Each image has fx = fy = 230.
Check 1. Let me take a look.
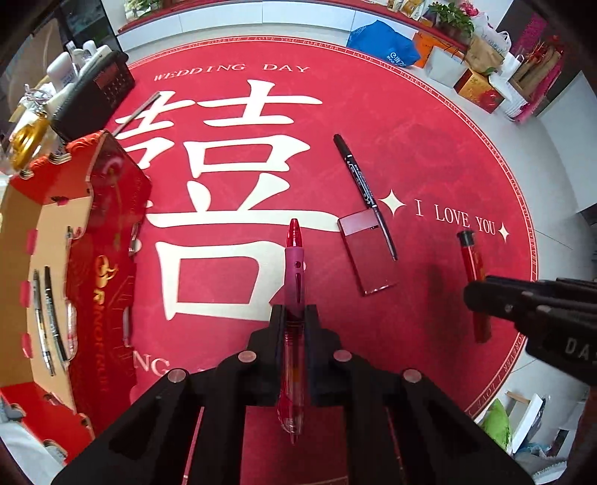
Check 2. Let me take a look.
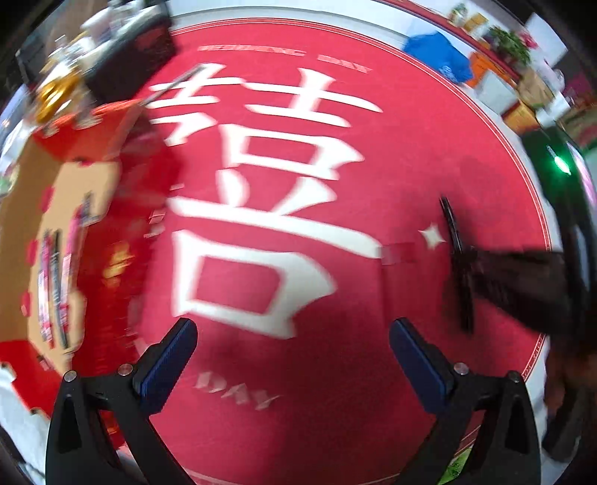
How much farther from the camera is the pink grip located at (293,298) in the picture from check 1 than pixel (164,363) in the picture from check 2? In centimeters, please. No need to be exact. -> 5
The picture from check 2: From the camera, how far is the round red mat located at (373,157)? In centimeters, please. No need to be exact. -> 19
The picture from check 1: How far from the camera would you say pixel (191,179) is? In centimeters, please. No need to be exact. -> 20
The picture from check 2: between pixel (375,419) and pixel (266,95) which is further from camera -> pixel (266,95)
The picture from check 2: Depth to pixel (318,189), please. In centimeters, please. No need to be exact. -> 18
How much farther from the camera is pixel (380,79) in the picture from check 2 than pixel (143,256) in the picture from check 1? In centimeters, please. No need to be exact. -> 3
